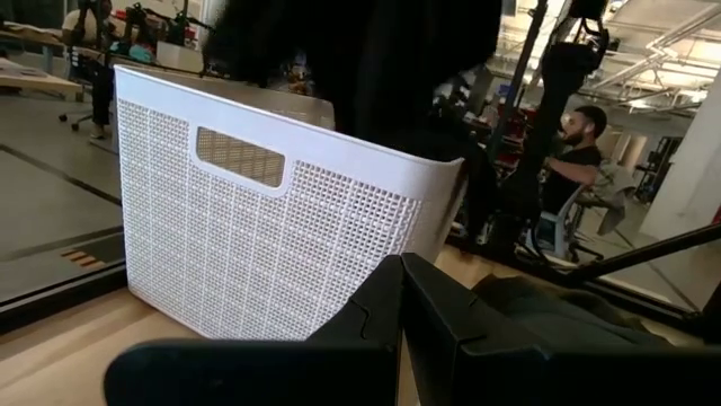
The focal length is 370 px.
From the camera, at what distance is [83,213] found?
2.25 meters

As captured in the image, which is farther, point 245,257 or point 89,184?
point 89,184

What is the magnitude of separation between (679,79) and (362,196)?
5.84 metres

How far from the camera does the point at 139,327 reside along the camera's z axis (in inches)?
12.87

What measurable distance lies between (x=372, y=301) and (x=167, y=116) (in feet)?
0.91

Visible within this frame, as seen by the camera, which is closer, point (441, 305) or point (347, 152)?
point (441, 305)

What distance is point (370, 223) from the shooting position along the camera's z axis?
0.24m

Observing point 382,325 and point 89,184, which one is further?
point 89,184

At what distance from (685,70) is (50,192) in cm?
643.5

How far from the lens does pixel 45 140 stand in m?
3.33

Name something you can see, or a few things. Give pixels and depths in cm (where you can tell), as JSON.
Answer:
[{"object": "person", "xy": [575, 158]}, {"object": "basket", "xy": [259, 226], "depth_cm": 27.8}]

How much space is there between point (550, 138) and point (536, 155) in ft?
0.12

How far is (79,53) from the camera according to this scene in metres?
3.44

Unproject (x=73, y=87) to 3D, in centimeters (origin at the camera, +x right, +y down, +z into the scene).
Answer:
(-112.9, -46.4, 140.8)

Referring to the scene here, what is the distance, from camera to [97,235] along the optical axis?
2.04m

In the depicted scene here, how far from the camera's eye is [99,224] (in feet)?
7.08

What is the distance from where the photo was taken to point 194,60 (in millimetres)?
3516

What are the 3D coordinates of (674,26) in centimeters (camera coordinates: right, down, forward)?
(364.0, -210.1, 422.8)
